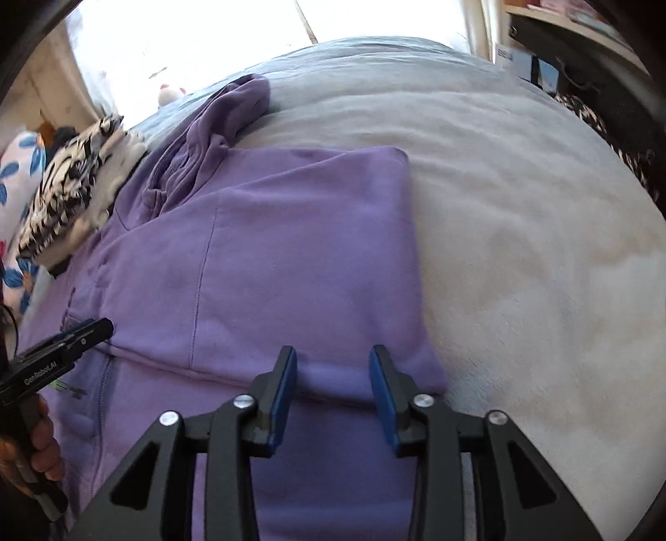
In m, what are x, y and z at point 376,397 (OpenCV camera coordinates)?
(0.017, 0.045, 0.095)

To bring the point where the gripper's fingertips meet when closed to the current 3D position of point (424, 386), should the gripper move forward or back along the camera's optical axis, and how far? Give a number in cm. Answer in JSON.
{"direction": "back", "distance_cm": 2.3}

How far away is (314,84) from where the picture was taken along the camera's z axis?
0.356 metres

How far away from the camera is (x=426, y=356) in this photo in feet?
0.366

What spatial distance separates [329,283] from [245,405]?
0.084 meters

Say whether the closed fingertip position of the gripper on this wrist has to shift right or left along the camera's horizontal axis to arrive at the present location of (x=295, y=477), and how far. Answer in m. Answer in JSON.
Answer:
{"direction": "left", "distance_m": 0.020}

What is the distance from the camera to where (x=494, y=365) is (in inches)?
4.46

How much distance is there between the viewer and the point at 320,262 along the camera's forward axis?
15.0cm

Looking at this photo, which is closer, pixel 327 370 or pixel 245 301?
pixel 327 370

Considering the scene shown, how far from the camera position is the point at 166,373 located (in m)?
0.137

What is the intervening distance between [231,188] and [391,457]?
0.758 ft

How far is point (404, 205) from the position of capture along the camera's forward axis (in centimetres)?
15.3

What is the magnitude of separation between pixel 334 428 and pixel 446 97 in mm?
417

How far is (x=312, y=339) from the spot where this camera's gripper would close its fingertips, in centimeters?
1.6

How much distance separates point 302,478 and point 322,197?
0.580 feet

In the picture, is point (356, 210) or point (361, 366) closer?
point (361, 366)

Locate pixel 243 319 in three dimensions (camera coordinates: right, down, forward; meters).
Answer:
(-0.053, 0.019, 0.142)

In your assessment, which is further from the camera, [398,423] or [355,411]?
[355,411]

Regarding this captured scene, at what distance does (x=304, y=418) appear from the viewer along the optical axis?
0.366ft

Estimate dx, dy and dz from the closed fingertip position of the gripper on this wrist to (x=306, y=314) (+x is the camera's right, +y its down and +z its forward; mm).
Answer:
(-16, -22, 7)

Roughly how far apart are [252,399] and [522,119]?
16.74 inches

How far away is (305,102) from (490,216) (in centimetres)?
32.4

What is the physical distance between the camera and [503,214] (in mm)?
158

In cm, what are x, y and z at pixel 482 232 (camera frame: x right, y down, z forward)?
(10.4, -3.8, 15.5)

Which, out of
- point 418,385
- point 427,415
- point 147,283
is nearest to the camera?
point 427,415

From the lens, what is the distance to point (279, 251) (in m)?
0.162

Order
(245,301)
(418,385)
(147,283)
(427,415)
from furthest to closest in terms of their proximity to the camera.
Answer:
(147,283) > (245,301) > (418,385) > (427,415)
